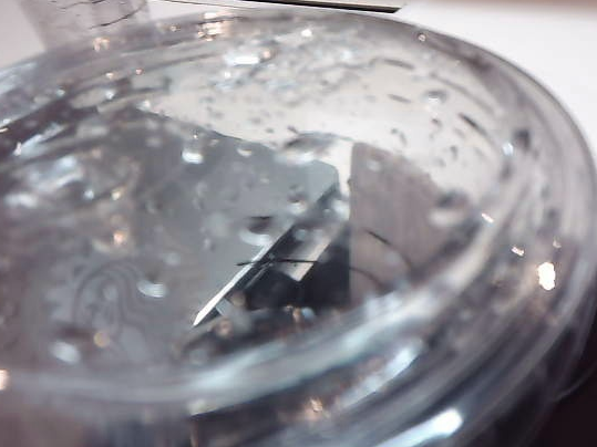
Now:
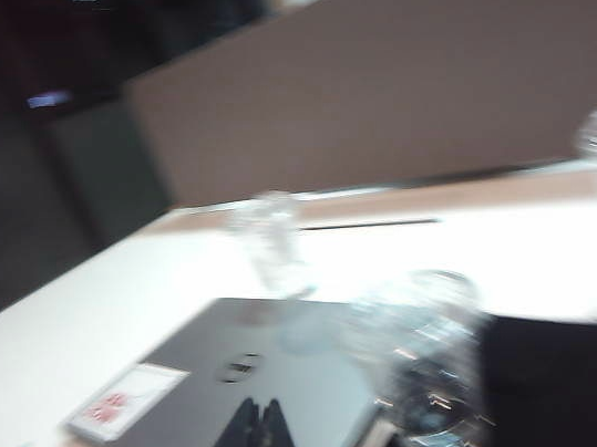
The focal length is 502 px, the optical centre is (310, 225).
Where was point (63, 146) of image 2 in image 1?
out of view
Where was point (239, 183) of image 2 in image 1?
out of view
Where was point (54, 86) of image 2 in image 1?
out of view
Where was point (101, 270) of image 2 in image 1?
out of view
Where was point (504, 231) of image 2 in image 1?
[496, 47]
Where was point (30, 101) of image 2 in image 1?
out of view
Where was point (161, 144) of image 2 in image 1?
out of view
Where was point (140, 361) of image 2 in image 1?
out of view
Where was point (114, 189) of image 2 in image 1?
out of view
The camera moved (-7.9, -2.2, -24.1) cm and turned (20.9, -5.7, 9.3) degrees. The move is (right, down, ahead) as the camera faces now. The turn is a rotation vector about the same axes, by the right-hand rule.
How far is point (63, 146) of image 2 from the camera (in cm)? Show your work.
Same point in image 1: out of view, so can't triangulate
Depth ~ 294.7 cm
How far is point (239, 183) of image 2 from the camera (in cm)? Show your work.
Same point in image 1: out of view, so can't triangulate
Depth ~ 105.7 cm
